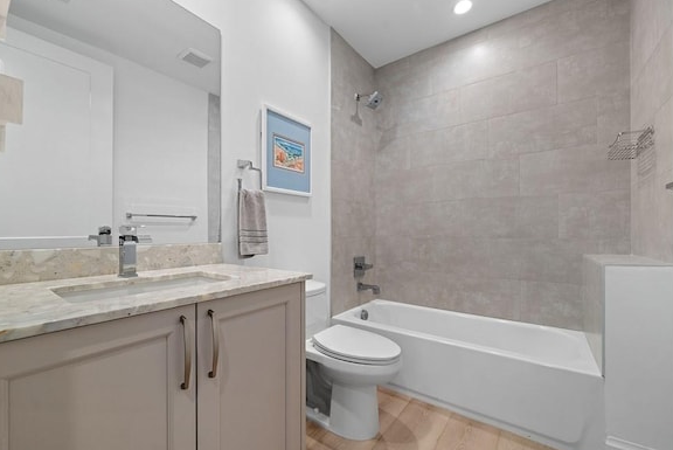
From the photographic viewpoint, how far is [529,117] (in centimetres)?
219

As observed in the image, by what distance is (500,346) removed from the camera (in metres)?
2.22

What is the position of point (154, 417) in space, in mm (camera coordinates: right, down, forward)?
(-439, 464, 710)

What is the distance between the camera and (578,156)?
2.04 m

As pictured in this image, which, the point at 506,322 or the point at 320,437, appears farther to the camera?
the point at 506,322

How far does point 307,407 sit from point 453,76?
2.67 metres

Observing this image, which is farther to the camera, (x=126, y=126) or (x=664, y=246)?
(x=664, y=246)

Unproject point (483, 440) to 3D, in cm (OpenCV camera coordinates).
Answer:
(76, 112, 161)

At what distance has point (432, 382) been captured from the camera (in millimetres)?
1904

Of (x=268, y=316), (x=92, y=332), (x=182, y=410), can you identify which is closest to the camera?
(x=92, y=332)

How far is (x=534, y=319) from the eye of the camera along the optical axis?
7.13 feet

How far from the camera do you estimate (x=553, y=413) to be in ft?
5.17

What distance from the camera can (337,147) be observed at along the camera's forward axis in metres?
2.39

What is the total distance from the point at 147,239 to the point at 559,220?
96.9 inches

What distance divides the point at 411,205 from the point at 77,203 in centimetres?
227

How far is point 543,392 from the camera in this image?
1599mm

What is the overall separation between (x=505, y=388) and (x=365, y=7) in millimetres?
2586

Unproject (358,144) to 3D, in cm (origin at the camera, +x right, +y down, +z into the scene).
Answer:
(18, -71, 263)

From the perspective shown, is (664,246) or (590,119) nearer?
(664,246)

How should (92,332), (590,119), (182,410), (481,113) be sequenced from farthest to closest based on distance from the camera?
(481,113) → (590,119) → (182,410) → (92,332)

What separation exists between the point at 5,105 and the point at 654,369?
2.43 meters

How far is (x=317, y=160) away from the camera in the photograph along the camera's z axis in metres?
2.21

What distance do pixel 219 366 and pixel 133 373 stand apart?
22cm
